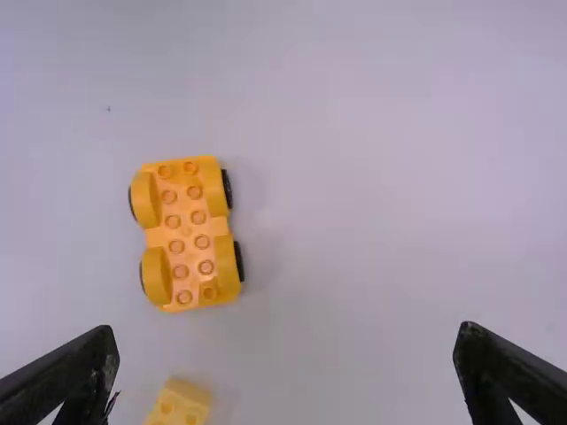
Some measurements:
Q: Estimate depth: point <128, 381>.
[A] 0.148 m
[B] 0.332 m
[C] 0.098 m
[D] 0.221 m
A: [D]
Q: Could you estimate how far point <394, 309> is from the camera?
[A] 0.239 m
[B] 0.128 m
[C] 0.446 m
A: [A]
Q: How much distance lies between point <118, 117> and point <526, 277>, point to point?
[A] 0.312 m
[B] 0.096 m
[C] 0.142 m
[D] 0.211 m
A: [A]
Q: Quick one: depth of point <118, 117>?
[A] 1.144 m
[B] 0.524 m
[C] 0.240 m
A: [C]
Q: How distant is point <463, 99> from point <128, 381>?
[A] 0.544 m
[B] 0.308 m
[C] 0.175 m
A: [B]
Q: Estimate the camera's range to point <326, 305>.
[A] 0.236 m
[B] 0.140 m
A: [A]
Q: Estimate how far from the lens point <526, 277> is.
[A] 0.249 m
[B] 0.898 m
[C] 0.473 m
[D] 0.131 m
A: [A]
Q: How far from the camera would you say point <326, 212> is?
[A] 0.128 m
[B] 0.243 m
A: [B]
